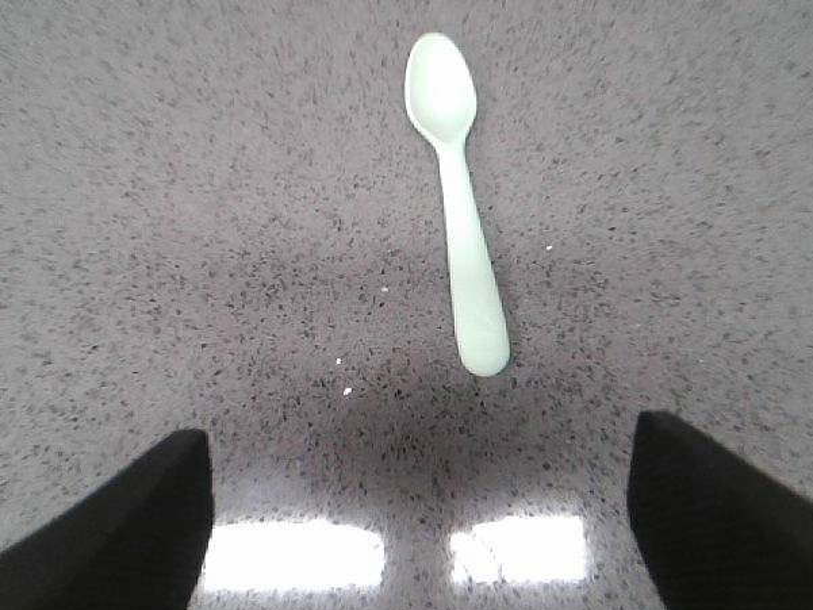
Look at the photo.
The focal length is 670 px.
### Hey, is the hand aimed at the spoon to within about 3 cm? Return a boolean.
False

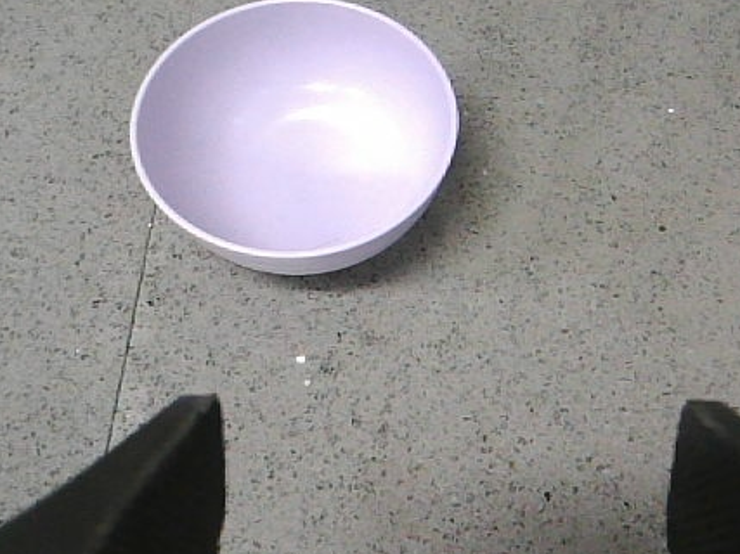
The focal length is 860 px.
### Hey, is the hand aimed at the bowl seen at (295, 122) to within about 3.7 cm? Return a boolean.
False

